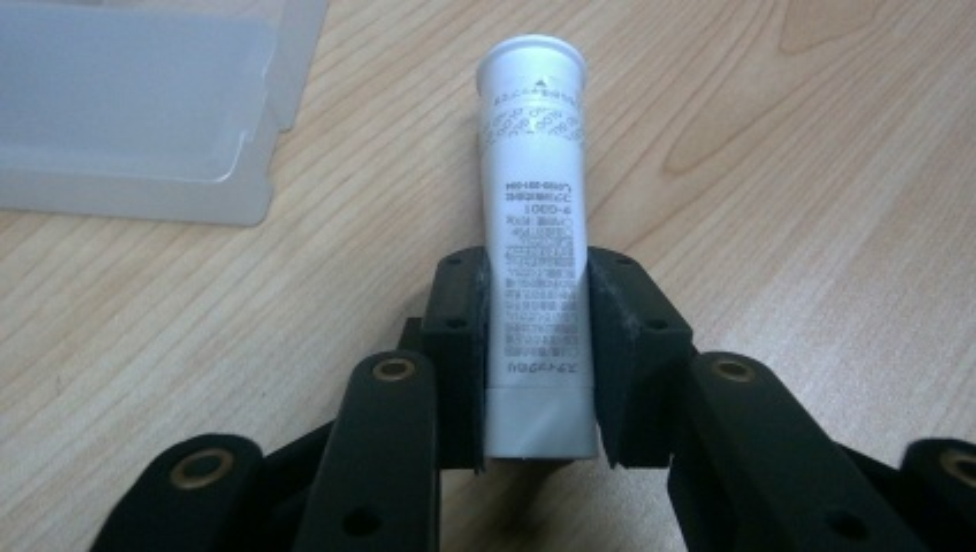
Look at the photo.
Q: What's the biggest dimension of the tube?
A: From one end to the other, the tube is roughly 7.9 cm.
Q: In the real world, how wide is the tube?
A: The span of the tube from edge to edge is 1.8 cm.
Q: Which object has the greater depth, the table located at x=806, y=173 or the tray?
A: Of the table and the tray, the more remote from the camera is the table.
